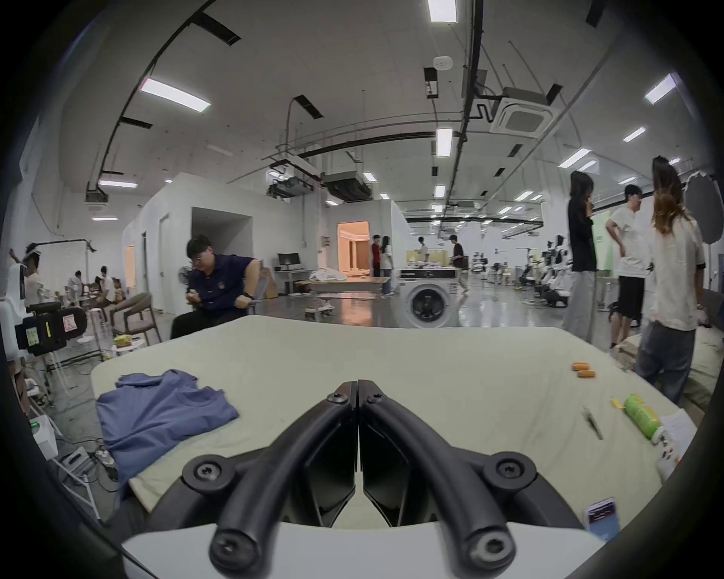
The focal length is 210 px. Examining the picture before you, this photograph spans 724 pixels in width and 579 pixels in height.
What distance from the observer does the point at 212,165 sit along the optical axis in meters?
6.006

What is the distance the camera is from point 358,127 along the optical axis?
5324mm

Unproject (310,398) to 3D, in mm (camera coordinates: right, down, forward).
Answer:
(-139, 289, 516)

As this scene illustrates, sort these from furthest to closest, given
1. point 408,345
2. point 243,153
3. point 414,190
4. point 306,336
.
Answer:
point 414,190, point 243,153, point 306,336, point 408,345

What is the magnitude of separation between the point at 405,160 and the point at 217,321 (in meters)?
8.851

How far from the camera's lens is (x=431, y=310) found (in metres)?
2.203

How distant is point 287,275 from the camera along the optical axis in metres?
6.340

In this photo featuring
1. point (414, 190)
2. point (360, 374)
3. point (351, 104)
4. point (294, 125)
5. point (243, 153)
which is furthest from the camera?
point (414, 190)

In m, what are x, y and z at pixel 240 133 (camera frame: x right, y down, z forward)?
(-3.902, -5.032, 4.935)

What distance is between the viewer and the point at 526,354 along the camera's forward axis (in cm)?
64.2

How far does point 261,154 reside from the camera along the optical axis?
252.60 inches

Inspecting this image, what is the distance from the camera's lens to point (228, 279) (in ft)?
4.954

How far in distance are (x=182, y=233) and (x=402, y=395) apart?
16.803 ft

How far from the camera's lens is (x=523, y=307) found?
3803 millimetres

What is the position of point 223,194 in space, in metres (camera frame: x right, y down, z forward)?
(-3.466, -2.383, 4.266)

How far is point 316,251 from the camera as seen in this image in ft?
22.945

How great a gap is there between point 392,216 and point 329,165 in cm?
286.9

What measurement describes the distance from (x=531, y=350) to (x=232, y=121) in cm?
774.8

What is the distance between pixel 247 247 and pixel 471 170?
8.804m

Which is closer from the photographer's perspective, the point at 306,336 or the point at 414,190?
the point at 306,336

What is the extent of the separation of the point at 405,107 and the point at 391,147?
2.332 m

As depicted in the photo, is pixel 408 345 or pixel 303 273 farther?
pixel 303 273

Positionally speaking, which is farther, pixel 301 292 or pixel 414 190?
pixel 414 190
